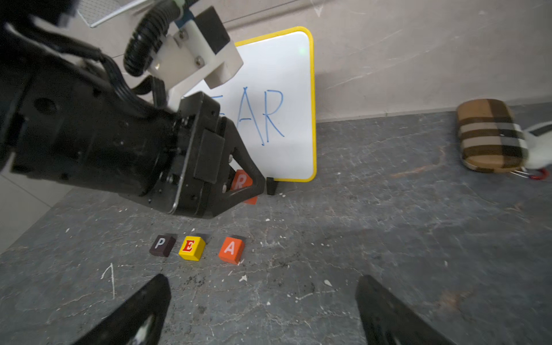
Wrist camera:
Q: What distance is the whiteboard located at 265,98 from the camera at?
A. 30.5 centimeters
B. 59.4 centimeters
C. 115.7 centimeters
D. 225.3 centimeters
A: A
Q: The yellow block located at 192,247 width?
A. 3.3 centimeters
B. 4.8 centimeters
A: A
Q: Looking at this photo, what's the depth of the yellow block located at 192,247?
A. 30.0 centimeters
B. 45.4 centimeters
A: A
